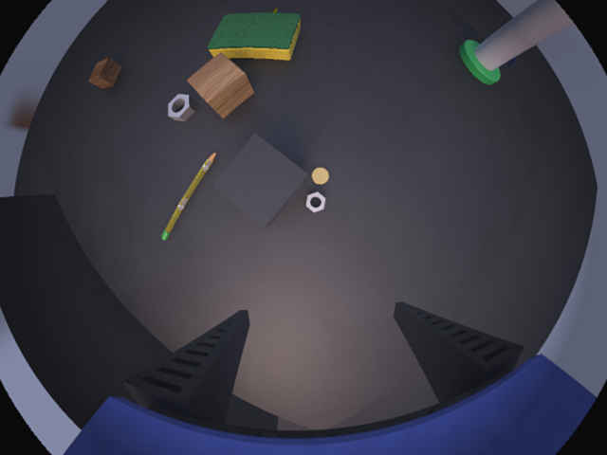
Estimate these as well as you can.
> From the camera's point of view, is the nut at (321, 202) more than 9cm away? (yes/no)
Yes.
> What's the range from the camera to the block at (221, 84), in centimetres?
17.0cm.
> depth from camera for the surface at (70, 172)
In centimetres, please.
22.5cm.
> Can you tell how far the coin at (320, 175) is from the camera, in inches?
9.0in.
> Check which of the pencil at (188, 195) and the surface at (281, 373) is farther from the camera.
The surface at (281, 373).
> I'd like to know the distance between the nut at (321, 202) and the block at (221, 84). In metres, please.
0.166m.
